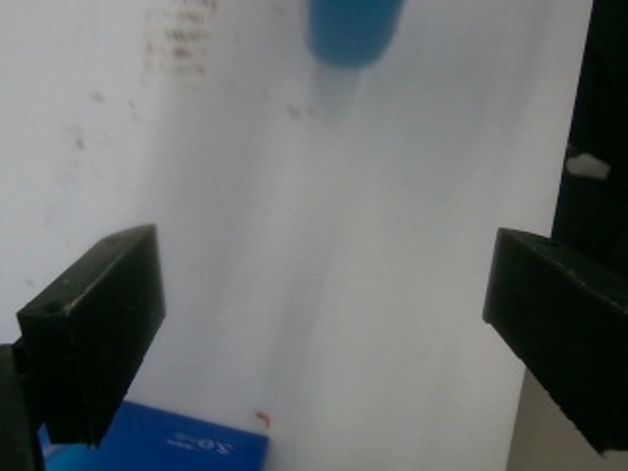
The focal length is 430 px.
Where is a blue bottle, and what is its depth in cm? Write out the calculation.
Location: (354, 24)
Endpoints: (307, 33), (393, 33)
Apparent span = 393 - 307 = 86 px
Actual span: about 5.3 cm
Distance = focal length * actual span / apparent span = 430 * 5.3 / 86 = 26.5 cm
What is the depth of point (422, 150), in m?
0.256
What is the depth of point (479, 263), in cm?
25.3
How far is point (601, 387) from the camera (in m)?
0.069
